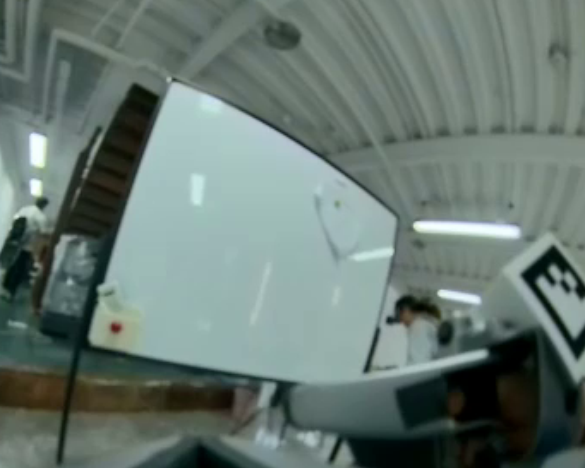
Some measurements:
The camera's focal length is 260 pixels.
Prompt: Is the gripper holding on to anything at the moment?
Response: Nothing that can be clearly seen

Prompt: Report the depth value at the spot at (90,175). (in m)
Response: 2.35

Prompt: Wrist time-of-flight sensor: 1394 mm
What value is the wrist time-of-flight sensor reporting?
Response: The wrist time-of-flight sensor is reporting 1394 mm.

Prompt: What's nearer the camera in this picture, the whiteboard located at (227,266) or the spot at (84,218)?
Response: whiteboard located at (227,266)

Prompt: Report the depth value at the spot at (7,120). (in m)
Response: 2.05

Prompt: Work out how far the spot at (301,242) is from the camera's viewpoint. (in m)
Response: 1.00

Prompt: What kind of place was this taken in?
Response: It looks like a large indoor space with a white ribbed ceiling and bright strip lights.

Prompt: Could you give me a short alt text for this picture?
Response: A tilted, blurry view of a large white board on a stand in an indoor space, with people in the background.

